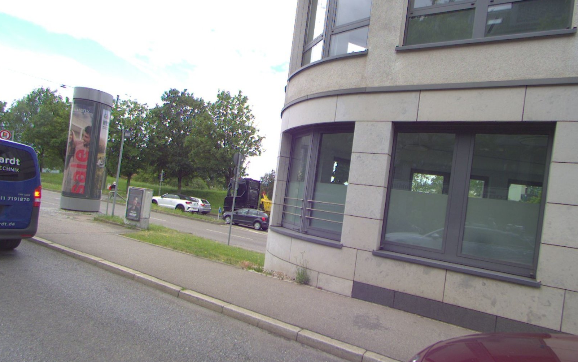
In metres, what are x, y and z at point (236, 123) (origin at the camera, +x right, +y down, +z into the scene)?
(-4.68, -4.92, 32.43)

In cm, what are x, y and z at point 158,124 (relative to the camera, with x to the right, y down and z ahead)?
(-1479, -614, 4109)

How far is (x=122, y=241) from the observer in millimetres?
8245

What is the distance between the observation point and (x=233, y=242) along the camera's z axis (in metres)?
19.1

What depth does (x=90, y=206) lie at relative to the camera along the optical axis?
14593 mm

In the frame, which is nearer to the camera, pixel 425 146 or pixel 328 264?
pixel 328 264

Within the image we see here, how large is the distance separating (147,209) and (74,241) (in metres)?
3.23

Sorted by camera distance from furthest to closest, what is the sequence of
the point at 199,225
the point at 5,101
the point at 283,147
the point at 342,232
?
the point at 5,101
the point at 199,225
the point at 283,147
the point at 342,232

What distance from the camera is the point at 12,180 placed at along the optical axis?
5.72 m

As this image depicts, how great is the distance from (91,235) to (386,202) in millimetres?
6952

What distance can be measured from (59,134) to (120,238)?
137 feet

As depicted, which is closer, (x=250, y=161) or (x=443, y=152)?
(x=443, y=152)

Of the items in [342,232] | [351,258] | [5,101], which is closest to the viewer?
[351,258]

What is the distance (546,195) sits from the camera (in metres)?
4.64

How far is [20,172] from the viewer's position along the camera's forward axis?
19.3 feet

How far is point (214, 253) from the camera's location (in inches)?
339

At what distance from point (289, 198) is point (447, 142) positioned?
3421 mm

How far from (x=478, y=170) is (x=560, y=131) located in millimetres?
1036

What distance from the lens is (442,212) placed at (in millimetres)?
5308

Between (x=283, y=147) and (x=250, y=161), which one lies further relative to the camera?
(x=250, y=161)

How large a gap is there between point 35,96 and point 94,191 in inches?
2181

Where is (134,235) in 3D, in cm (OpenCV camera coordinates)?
(-404, 138, 932)

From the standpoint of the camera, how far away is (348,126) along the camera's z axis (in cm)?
630
